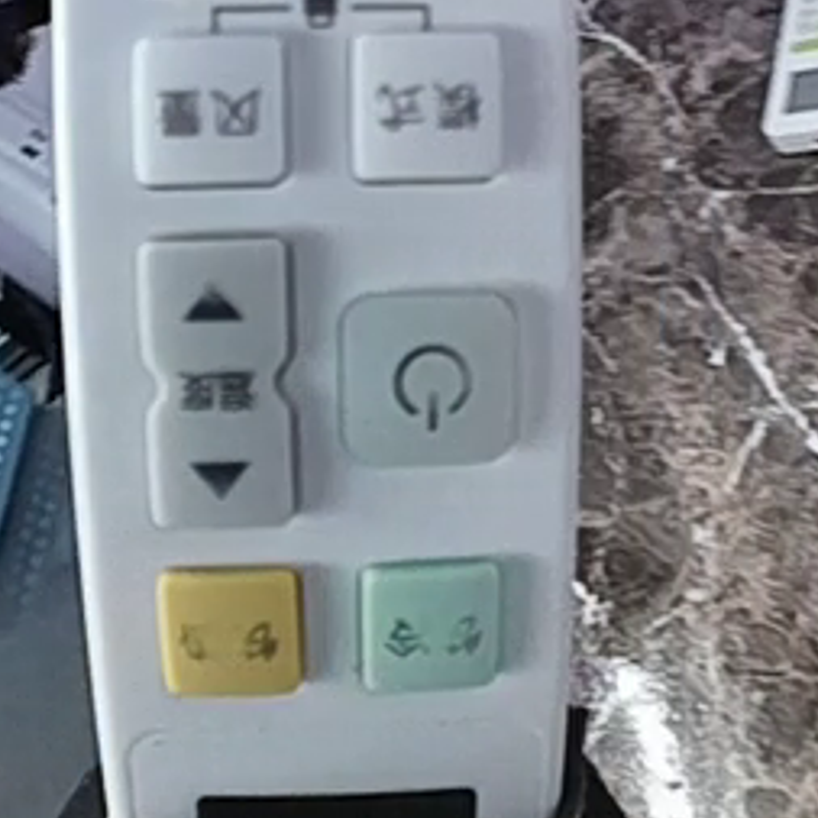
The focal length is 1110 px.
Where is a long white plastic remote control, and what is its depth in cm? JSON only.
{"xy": [315, 282], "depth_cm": 7.6}
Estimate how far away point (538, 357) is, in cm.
7.7
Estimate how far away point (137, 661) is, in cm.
7.9
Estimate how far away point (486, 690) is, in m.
0.079
